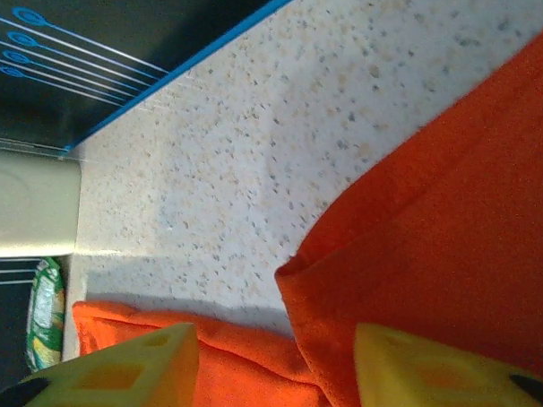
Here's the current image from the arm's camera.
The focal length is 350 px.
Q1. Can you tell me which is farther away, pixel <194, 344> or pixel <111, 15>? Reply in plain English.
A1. Depth comparison of pixel <194, 344> and pixel <111, 15>: the farther is pixel <111, 15>.

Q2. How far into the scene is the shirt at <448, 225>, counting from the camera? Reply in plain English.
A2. The z-distance from the camera to the shirt at <448, 225> is 10.0 cm.

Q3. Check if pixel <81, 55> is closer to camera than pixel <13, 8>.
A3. nope

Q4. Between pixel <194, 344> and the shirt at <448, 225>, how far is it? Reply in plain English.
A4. The segment joining the shirt at <448, 225> and pixel <194, 344> has a length of 7.8 cm.

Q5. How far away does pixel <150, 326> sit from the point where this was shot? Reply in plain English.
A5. In camera coordinates, pixel <150, 326> has a depth of 23.6 cm.

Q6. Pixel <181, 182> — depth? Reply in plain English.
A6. From where the picture was taken, pixel <181, 182> is about 23.0 cm away.

